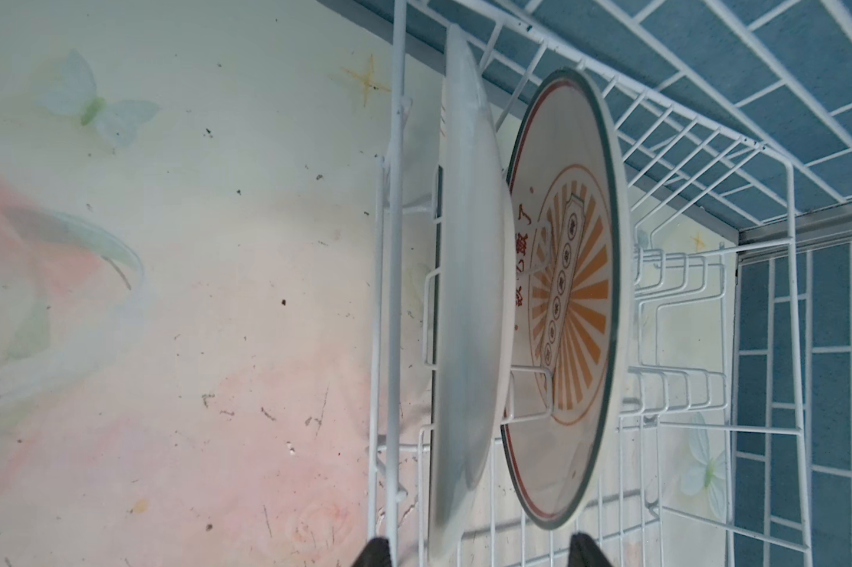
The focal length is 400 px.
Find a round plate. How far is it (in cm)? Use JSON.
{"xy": [565, 172], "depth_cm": 16.0}
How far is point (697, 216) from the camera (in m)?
0.484
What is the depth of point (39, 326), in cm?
18.9
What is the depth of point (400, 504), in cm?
26.6
